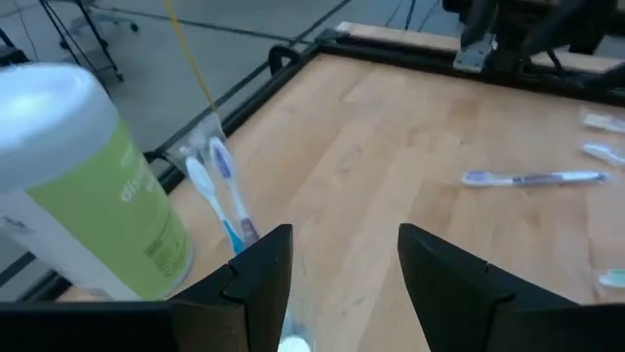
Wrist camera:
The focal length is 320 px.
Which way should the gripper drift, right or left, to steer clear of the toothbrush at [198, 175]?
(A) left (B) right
(B) right
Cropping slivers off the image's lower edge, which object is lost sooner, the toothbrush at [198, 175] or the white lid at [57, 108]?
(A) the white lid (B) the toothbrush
(B) the toothbrush
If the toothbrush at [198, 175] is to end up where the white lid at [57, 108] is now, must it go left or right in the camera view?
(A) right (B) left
(B) left
